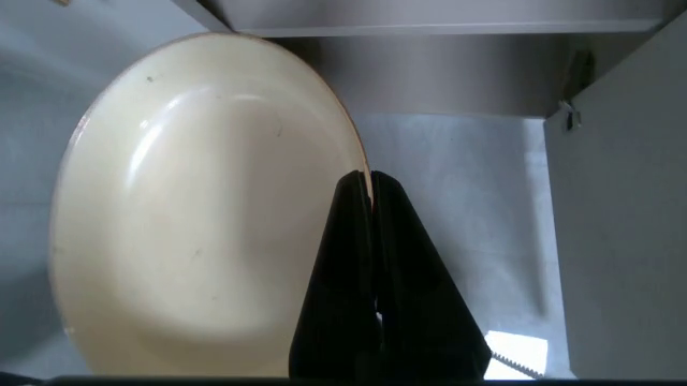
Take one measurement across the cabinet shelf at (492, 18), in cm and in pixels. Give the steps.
True span ≈ 40.9 cm
Edge pixels: (227, 18), (662, 18)
Span in the image = 662 - 227 = 435 px
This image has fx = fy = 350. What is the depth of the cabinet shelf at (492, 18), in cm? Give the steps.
Distance = focal length × true span / span in the image = 350 × 40.9 / 435 = 32.9 cm
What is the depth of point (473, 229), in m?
0.694
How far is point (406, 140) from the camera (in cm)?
71.6
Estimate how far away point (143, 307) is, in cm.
16.3
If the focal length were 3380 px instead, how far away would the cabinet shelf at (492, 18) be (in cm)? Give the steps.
Distance = focal length × true span / span in the image = 3380 × 40.9 / 435 = 317.8 cm
